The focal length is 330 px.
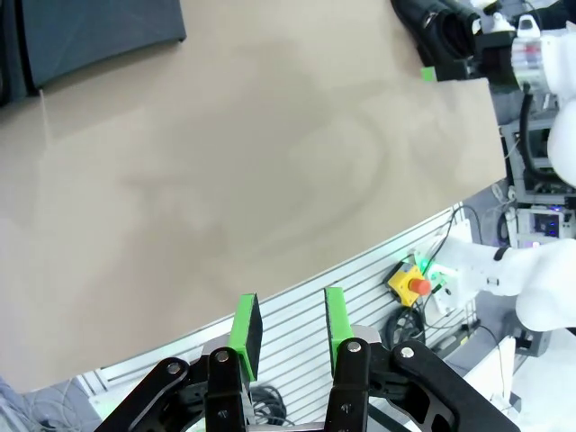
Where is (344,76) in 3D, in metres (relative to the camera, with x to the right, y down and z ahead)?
(0.096, -0.255, 0.528)

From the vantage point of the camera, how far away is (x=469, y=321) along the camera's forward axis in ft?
2.993

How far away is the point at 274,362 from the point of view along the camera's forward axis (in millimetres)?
668

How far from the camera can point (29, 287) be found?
1.171ft

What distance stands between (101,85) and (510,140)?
243.5 cm

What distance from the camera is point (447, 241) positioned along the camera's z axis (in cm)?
80.5

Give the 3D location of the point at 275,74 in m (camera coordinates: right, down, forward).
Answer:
(-0.022, -0.233, 0.481)

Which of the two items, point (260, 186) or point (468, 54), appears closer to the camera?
point (260, 186)

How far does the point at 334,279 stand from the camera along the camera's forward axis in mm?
703

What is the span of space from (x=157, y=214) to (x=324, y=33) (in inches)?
16.18

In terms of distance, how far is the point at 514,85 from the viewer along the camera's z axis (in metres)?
0.359

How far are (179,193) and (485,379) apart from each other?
1.063 m

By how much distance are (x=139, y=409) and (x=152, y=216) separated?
38.6 centimetres

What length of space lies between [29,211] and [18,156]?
82 mm

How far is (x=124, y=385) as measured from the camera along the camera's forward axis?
1.789 ft

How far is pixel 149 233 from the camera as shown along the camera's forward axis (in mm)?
428

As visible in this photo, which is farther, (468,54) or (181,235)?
(468,54)

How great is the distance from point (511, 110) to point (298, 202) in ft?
8.007

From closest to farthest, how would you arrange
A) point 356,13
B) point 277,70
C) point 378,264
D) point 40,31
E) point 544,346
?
point 40,31, point 277,70, point 356,13, point 378,264, point 544,346

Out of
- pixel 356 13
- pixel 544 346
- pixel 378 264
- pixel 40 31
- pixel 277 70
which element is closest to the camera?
pixel 40 31

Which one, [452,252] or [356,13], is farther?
[452,252]

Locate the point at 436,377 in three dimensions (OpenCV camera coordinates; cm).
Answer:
(4.4, 4.7, 8.3)

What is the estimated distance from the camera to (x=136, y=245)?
16.57 inches
